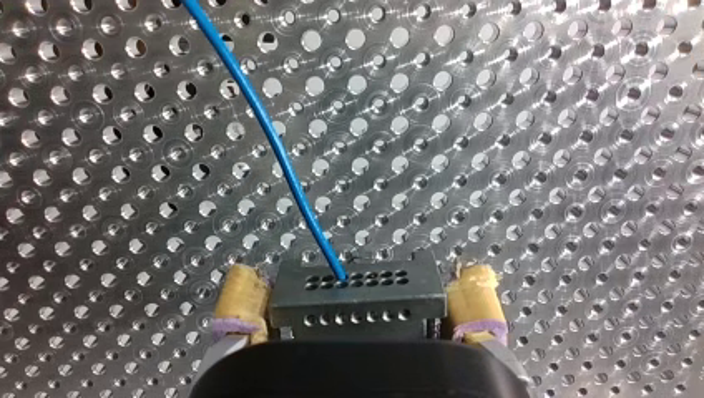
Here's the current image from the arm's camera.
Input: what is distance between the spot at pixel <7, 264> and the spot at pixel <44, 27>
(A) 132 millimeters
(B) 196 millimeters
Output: (A)
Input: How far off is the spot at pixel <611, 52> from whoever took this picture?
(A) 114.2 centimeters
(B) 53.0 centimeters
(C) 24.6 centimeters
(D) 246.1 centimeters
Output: (C)
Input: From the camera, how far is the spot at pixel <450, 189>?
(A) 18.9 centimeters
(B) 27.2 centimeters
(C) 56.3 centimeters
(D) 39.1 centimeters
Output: (B)
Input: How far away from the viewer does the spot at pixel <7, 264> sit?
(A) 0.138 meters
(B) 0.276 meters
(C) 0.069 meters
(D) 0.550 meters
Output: (B)
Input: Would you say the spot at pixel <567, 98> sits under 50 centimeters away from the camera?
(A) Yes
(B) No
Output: (A)
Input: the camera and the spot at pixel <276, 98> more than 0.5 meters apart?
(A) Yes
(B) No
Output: (B)
